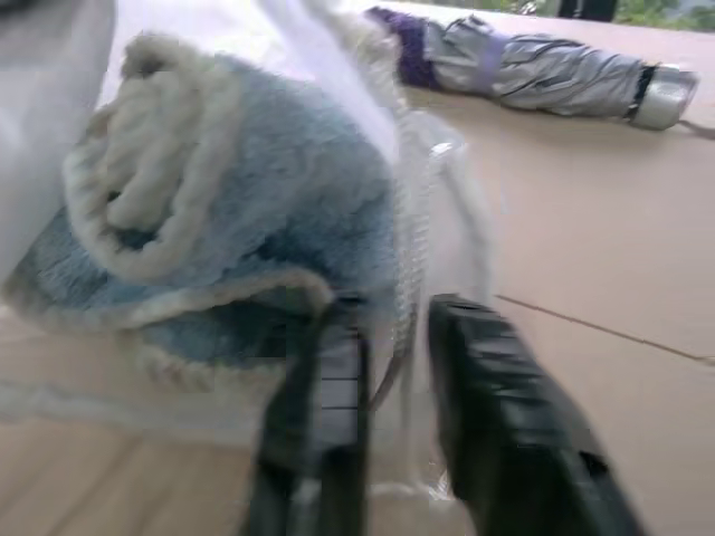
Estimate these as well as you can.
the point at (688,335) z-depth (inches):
6.6
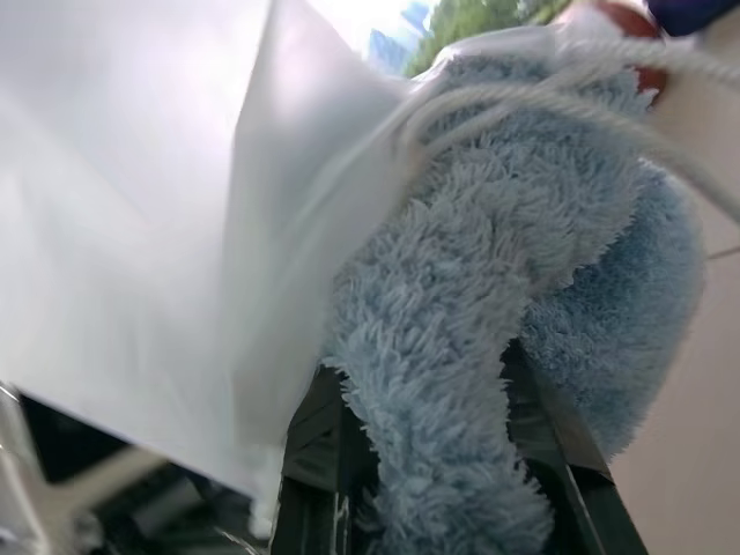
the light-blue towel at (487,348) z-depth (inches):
2.3
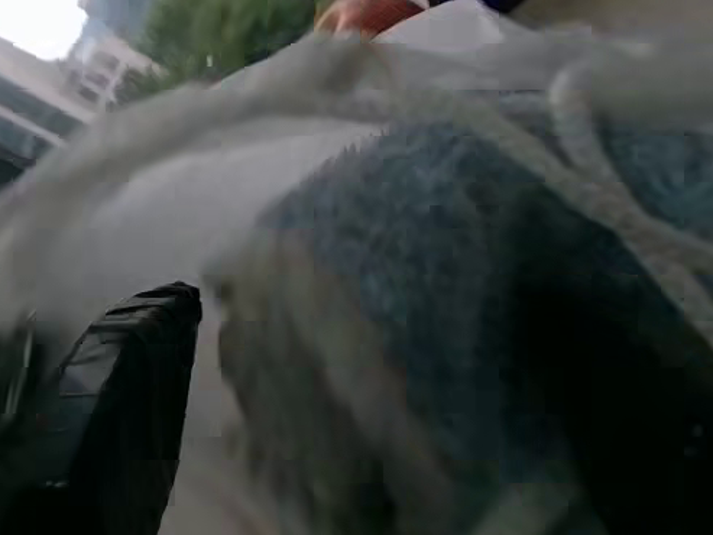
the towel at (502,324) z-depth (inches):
3.2
